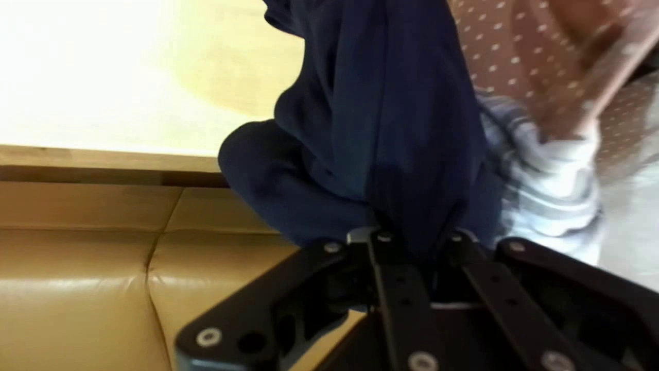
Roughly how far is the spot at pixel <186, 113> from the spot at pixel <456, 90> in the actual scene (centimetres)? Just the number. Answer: 57
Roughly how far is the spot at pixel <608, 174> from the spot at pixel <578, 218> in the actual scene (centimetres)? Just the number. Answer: 32
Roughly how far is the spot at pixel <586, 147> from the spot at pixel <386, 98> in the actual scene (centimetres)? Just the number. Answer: 11
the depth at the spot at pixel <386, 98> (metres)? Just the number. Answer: 0.14
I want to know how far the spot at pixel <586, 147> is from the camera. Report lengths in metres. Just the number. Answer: 0.18
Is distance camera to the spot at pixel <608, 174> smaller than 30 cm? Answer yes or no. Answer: no
